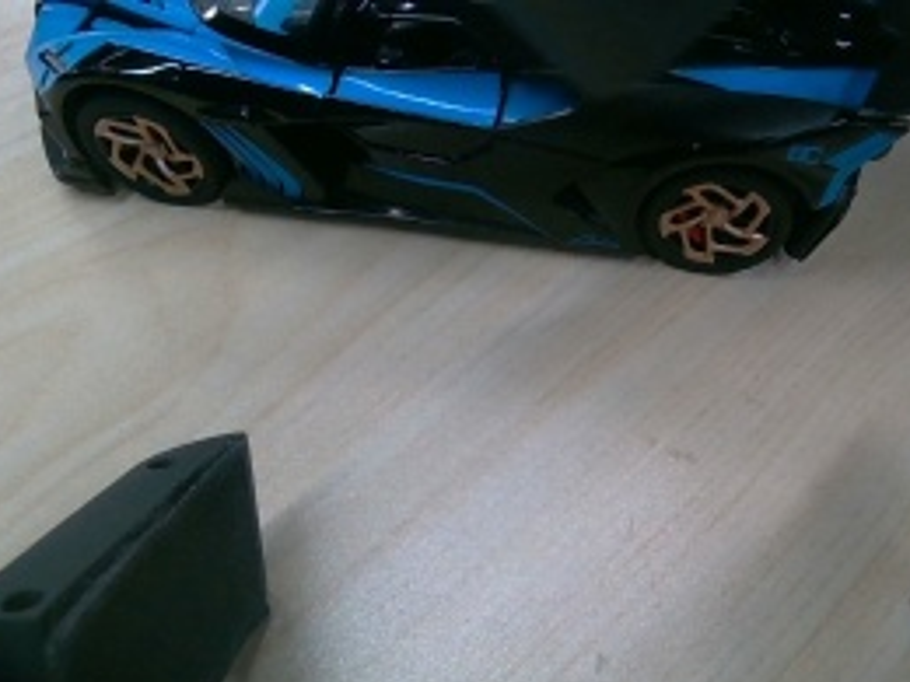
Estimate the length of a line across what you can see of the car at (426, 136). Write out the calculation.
Real size ≈ 12.9 cm
Opposite edges: (43, 136), (901, 136)
Size in the image = 901 − 43 = 858 px
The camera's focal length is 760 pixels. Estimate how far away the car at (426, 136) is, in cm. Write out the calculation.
Depth = focal length × real size ÷ size in the image = 760 × 12.9 ÷ 858 = 11.4 cm
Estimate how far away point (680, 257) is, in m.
0.120
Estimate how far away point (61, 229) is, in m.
0.126
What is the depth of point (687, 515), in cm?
10.3
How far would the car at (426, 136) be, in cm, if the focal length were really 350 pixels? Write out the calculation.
Depth = focal length × real size ÷ size in the image = 350 × 12.9 ÷ 858 = 5.3 cm
